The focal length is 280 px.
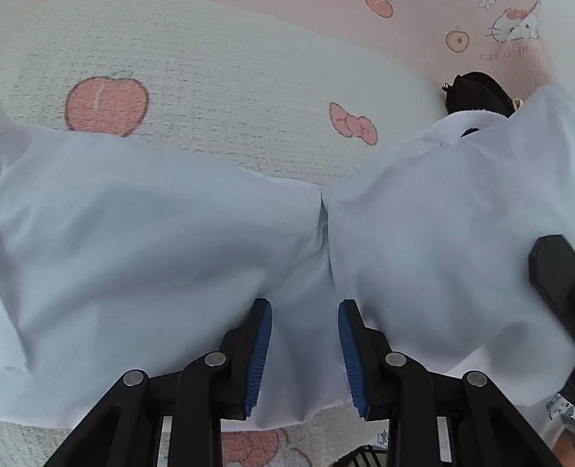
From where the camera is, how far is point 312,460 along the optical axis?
0.141m

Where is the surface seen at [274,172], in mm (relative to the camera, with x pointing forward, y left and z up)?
(183, 9, 41)

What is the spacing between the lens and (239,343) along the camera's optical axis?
88 mm

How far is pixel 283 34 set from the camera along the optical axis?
230 millimetres

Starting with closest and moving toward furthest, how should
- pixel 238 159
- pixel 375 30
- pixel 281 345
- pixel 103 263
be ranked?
pixel 103 263 < pixel 281 345 < pixel 238 159 < pixel 375 30

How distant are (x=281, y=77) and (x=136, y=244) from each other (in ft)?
0.599

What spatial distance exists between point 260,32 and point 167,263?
232mm

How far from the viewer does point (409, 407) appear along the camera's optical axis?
5.6 cm

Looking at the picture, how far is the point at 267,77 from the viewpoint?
8.01 inches

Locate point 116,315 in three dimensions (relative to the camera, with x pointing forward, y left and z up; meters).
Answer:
(0.101, 0.076, -0.036)

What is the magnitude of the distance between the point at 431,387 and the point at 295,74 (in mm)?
249

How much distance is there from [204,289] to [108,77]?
156mm

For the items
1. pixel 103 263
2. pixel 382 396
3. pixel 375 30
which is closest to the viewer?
pixel 382 396

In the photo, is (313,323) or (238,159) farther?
(238,159)

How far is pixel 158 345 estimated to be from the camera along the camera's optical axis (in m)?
0.104

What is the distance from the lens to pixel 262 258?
13.4cm

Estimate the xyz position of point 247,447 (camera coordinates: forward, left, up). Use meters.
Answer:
(0.124, 0.025, -0.124)

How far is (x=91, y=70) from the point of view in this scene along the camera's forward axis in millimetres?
128

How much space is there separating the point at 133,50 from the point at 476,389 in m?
0.265

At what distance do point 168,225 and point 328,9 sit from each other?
0.381m

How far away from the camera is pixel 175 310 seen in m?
0.113

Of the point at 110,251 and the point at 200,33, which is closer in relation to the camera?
the point at 110,251

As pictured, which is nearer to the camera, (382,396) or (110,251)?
(382,396)
